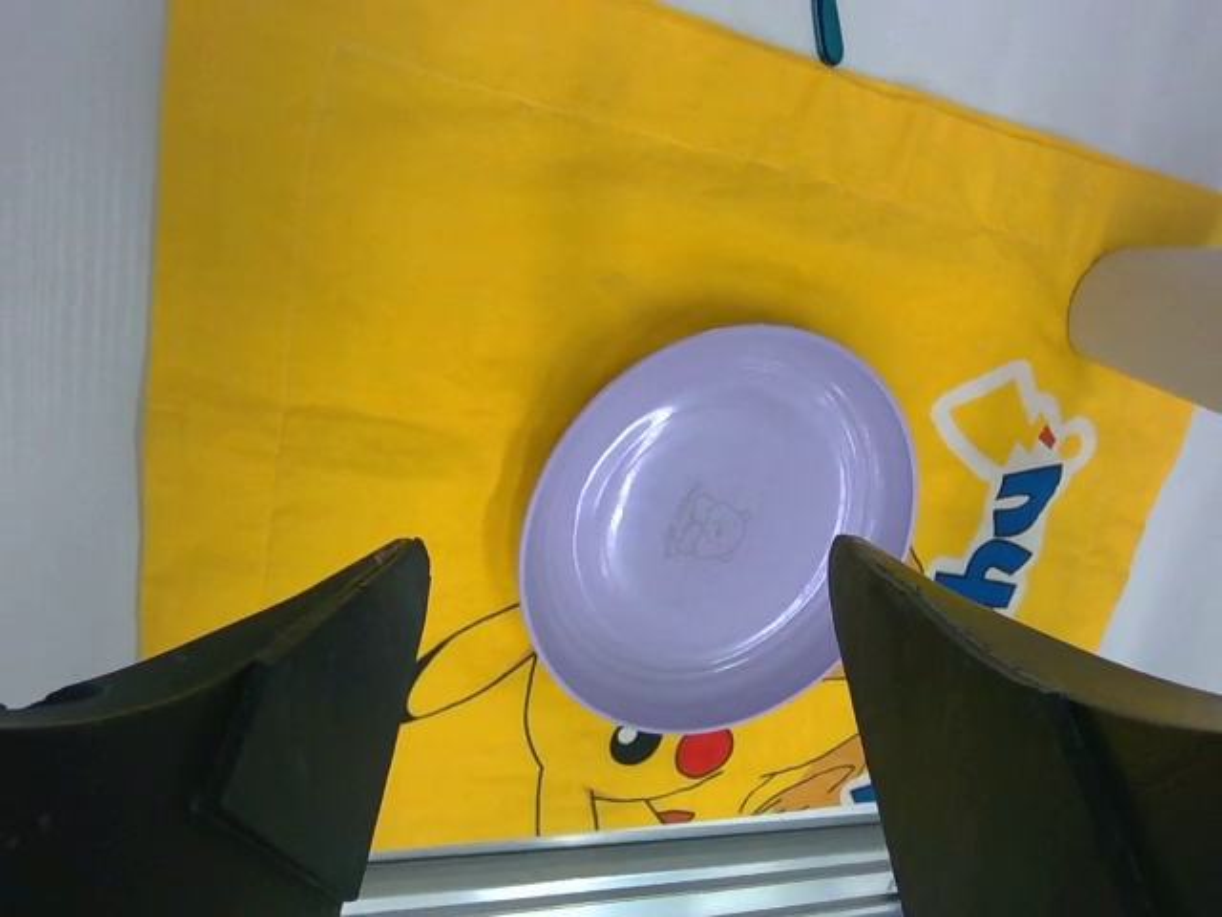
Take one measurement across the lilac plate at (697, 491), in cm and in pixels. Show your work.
Physical size ≈ 19.7 cm
Edges: (599, 713), (827, 340)
Size in pixels = √((827 - 599)² + (713 - 340)²) = 437 px
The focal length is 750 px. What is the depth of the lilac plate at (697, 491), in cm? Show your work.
Depth = focal length × physical size / size in pixels = 750 × 19.7 / 437 = 33.8 cm
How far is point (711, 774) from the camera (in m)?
0.415
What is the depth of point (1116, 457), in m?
0.441
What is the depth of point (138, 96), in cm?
23.6
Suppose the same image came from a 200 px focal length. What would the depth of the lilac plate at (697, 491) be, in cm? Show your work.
Depth = focal length × physical size / size in pixels = 200 × 19.7 / 437 = 9.0 cm
